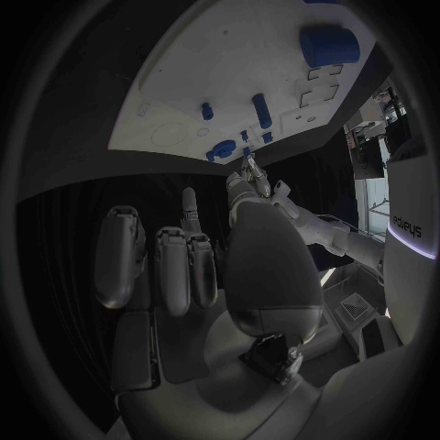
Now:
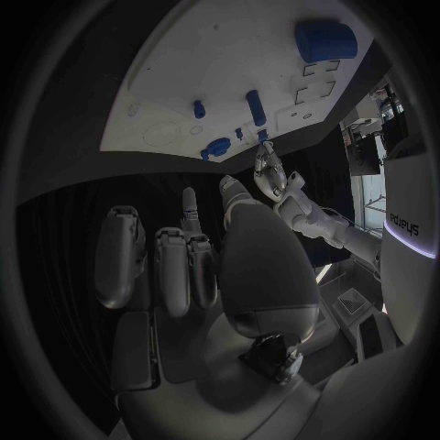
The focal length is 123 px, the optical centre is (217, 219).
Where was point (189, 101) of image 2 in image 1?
[197, 103]
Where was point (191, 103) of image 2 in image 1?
[199, 105]
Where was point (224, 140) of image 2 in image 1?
[229, 142]
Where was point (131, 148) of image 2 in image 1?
[139, 148]
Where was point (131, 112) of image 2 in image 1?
[140, 112]
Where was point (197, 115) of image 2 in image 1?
[205, 117]
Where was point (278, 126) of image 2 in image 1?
[282, 129]
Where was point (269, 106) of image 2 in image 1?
[275, 109]
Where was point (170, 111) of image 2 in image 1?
[178, 112]
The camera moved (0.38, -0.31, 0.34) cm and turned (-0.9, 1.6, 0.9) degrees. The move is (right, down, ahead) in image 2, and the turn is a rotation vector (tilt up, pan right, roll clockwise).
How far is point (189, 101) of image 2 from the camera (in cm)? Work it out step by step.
In image 1: (197, 103)
Lens distortion: too large to triangulate
Depth by eye ≈ 11.3 cm
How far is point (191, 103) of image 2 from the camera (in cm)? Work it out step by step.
In image 1: (199, 105)
Lens distortion: too large to triangulate
Depth by eye ≈ 11.8 cm
